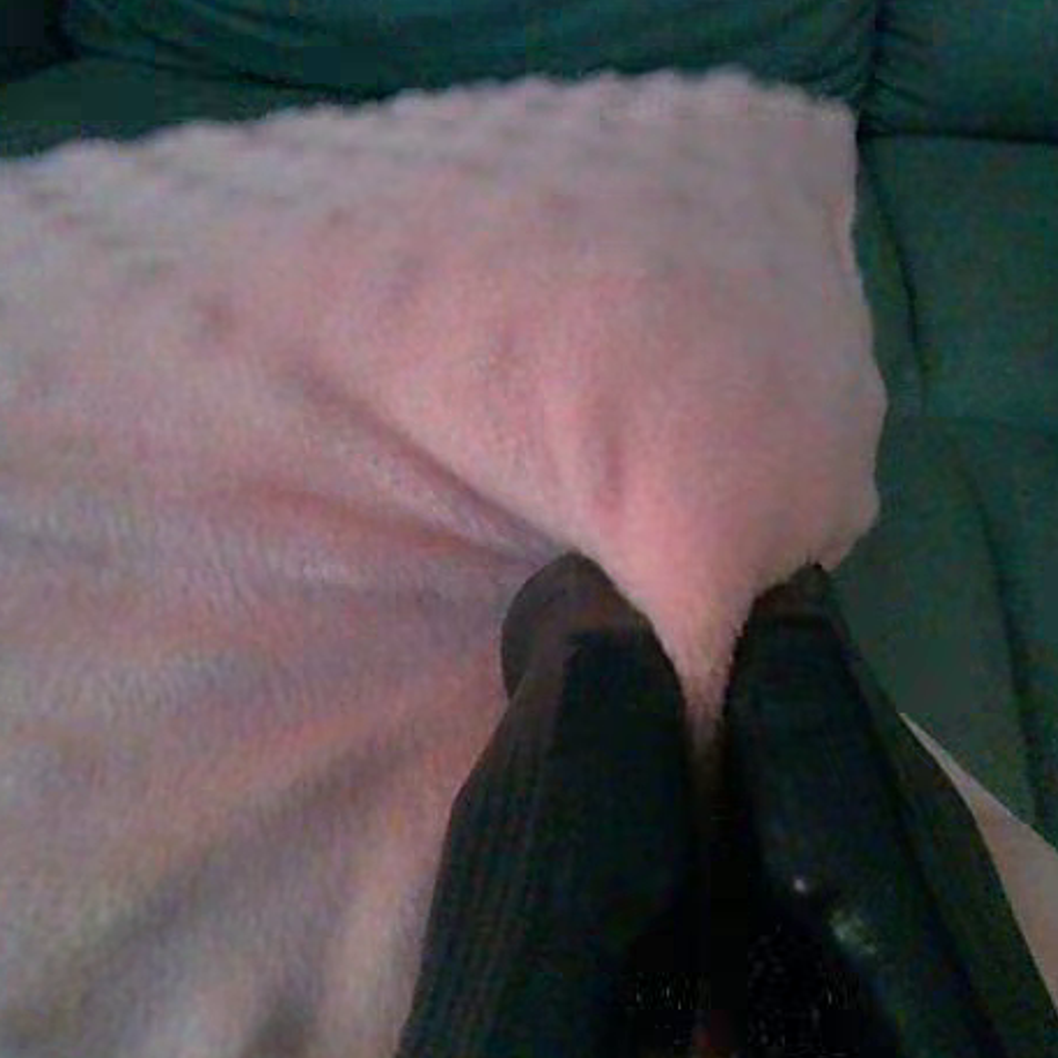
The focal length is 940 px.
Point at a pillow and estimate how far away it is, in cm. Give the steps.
Pixel: (359, 35)
Opposite edges: (72, 35), (871, 35)
Apparent size = 871 - 72 = 799 px
True size ≈ 49.0 cm
Depth = focal length * true size / apparent size = 940 * 49.0 / 799 = 57.6 cm
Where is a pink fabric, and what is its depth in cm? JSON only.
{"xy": [237, 410], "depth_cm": 10.5}
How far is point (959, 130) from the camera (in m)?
0.570
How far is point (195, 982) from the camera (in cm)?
7.6
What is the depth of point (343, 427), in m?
0.102
